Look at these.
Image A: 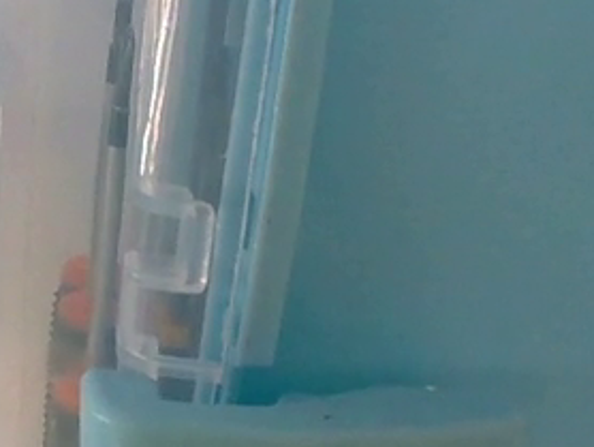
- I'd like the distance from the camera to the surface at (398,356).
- It's 10.1 centimeters away.
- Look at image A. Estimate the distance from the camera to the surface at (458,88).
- About 9.5 centimeters from the camera.
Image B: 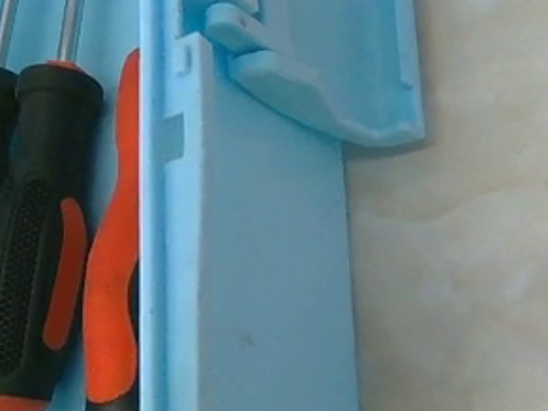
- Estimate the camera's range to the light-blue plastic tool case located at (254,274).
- Somewhere near 12.3 centimeters.
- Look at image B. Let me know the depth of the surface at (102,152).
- Depth: 20.9 centimeters.
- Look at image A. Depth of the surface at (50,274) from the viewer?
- That's 10.7 centimeters.
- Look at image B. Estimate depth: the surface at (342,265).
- Around 15.5 centimeters.
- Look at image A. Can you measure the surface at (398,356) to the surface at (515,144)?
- I get 2.8 centimeters.
